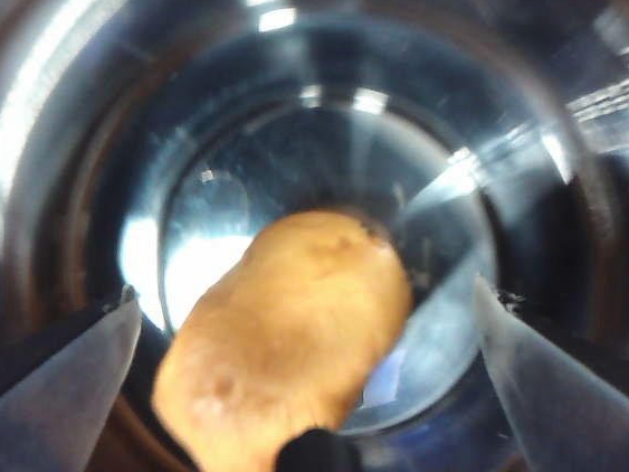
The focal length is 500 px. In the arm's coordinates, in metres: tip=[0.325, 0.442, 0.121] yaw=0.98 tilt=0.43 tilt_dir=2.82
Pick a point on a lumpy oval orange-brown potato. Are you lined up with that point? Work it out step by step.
Lumpy oval orange-brown potato: pixel (272, 357)
Going straight down, the gripper lands at: (309, 299)
Offset right in the picture ≈ -0.008 m
Offset up in the picture ≈ -0.014 m
Picture right, in the arm's axes = (cos(yaw), sin(yaw)) = (cos(0.98), sin(0.98)) = (0.557, 0.830)
Picture up, in the arm's axes = (-sin(yaw), cos(yaw)) = (-0.830, 0.557)
Move = offset right · picture right + offset up · picture up = -0.008 · (0.557, 0.830) + (-0.014) · (-0.830, 0.557) = (0.007, -0.014) m
Target = tip + move = (0.325, 0.442) + (0.007, -0.014) = (0.332, 0.428) m
Length of the move = √(0.007² + (-0.014)²) = 0.016 m
Lined up (within 0.02 m)? 0.016 < 0.02, so yes
